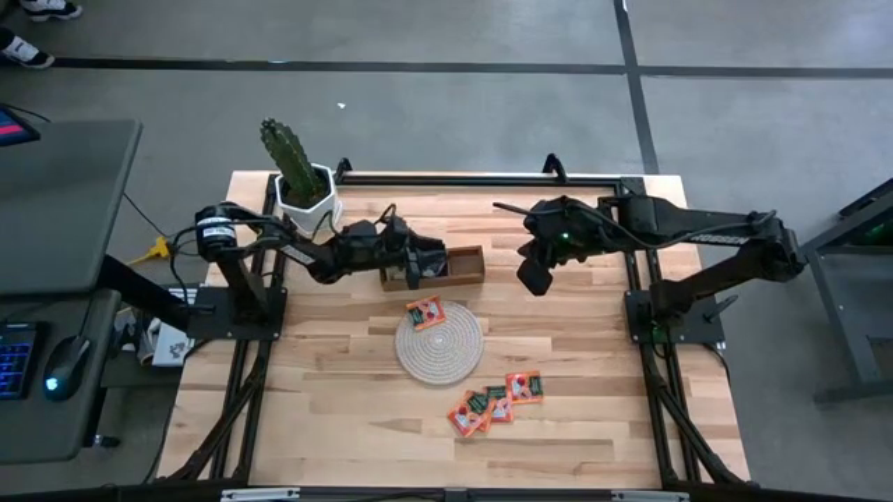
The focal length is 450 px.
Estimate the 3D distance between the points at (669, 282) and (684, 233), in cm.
30.6
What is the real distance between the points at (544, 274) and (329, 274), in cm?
42.8
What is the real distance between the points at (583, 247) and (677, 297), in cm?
31.2
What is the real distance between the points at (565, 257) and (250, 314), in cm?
64.8
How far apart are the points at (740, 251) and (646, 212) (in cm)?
25.0
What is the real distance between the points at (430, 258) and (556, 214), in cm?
37.3
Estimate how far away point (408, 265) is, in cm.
90.0
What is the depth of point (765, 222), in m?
0.634
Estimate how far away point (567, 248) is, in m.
0.723
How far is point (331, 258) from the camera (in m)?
0.896
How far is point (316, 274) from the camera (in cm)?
88.4
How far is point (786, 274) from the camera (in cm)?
67.2
